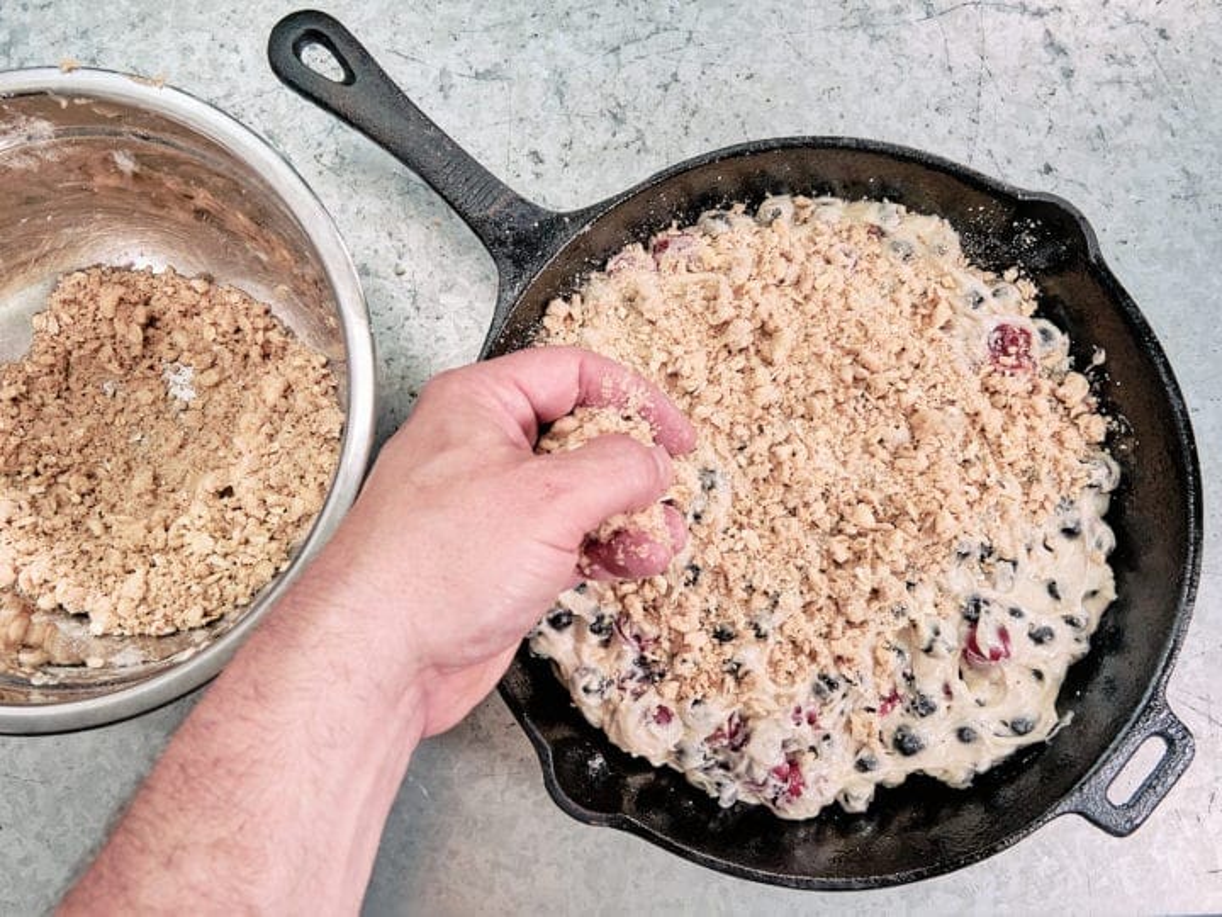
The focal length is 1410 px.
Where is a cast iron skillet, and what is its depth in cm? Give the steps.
Position in the image: (995, 243)
Edges: (316, 12), (1137, 821)
Size in the image = √((1137 − 316)² + (821 − 12)²) = 1153 px
Real size ≈ 42.7 cm
Distance from the camera = focal length × real size / size in the image = 1410 × 42.7 / 1153 = 52.2 cm
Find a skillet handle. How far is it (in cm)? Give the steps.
Position in the image: (411, 140)
Edges: (279, 24), (550, 252)
Size in the image = √((550 − 279)² + (252 − 24)²) = 354 px
Real size ≈ 13.1 cm
Distance from the camera = focal length × real size / size in the image = 1410 × 13.1 / 354 = 52.2 cm
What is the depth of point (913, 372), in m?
0.519
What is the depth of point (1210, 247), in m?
0.618
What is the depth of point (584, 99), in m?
0.625
